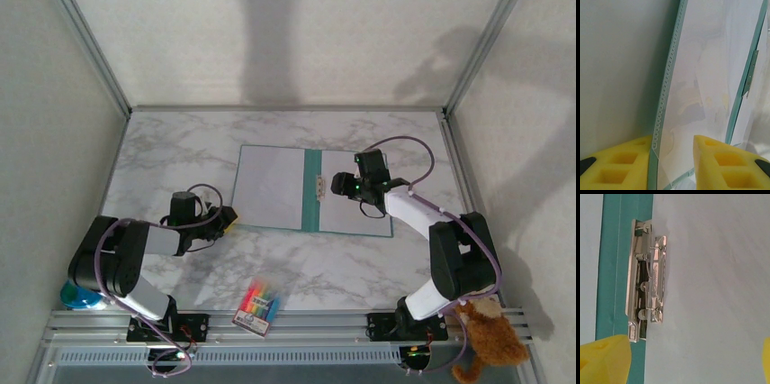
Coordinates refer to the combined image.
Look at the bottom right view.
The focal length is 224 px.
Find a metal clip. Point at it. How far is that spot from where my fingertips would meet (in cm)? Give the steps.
Where the fingertips would meet: pixel (696, 347), depth ≈ 9.3 cm
Metal clip: pixel (647, 279), depth ≈ 18.5 cm
Ahead = object depth - fingertip depth = 18.5 - 9.3 = 9.2 cm
Right of the fingertips ≈ -4.0 cm
Down from the fingertips ≈ -2.1 cm
Total distance = sqrt(ahead^2 + right^2 + down^2) = sqrt(9.2^2 + (-4.0)^2 + (-2.1)^2) = 10.2 cm
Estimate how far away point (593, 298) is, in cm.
20.4
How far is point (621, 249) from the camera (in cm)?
20.0
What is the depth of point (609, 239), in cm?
20.6
